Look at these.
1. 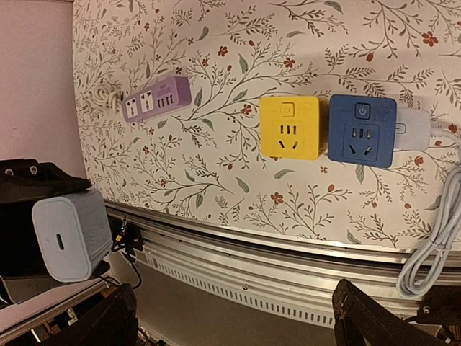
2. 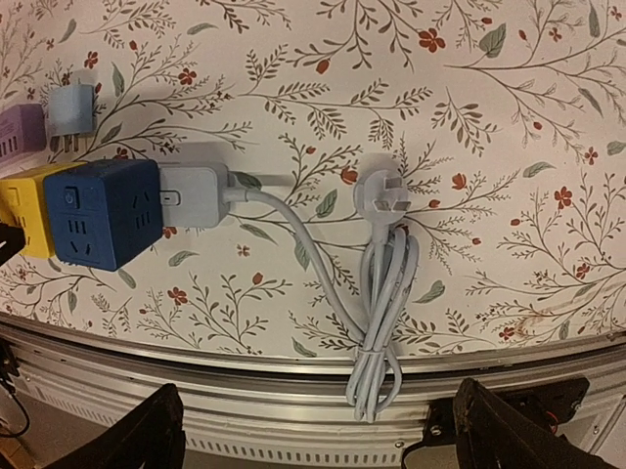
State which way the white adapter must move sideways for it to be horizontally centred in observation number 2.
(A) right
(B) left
(A) right
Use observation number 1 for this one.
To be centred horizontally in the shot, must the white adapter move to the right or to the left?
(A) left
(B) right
(A) left
